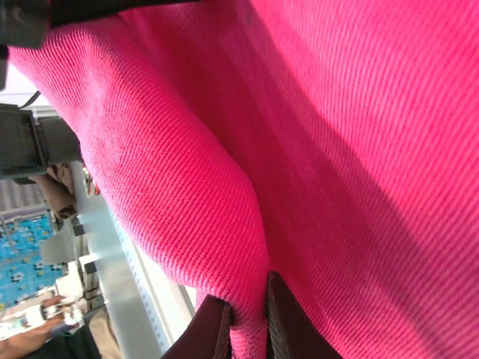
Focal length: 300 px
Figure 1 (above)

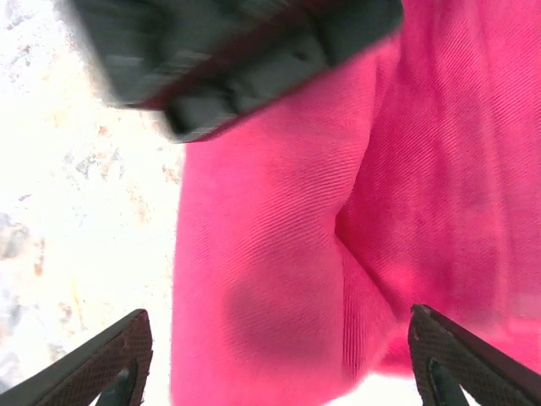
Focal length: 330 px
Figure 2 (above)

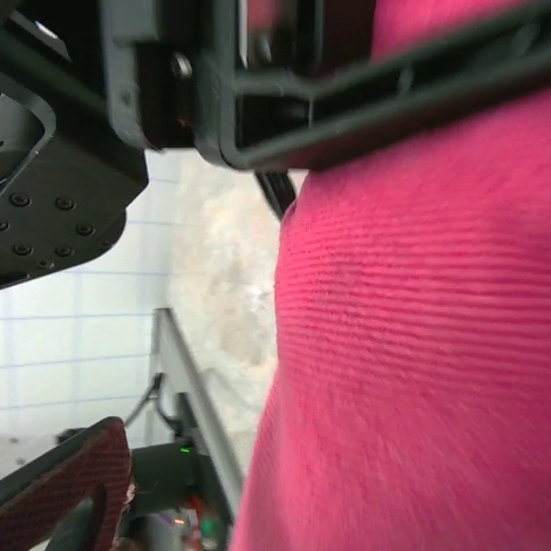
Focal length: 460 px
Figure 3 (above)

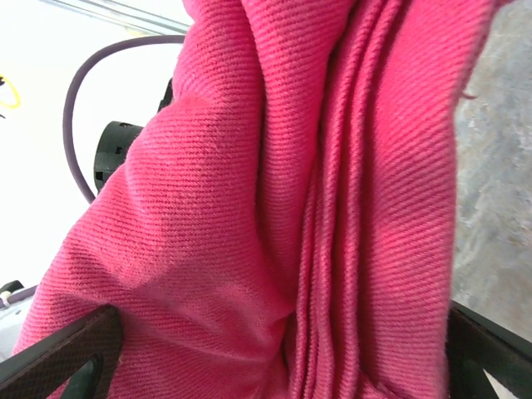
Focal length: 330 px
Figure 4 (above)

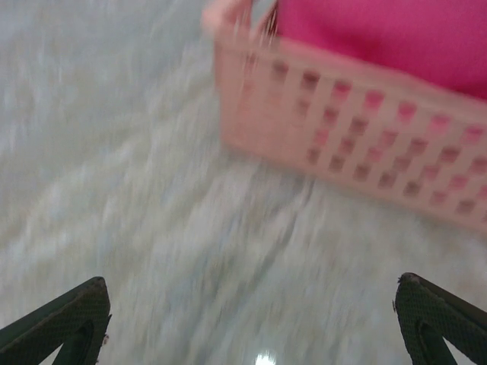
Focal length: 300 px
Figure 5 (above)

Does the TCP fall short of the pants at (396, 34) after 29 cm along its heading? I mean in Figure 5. no
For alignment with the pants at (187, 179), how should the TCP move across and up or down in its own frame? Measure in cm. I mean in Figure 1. 1.8 cm left, 3.5 cm up
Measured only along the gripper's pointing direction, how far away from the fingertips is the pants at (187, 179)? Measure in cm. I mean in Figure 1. approximately 0.8 cm
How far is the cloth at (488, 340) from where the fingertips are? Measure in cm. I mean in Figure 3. approximately 4.7 cm
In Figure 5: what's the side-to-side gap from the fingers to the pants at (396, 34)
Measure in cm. 9.6 cm right
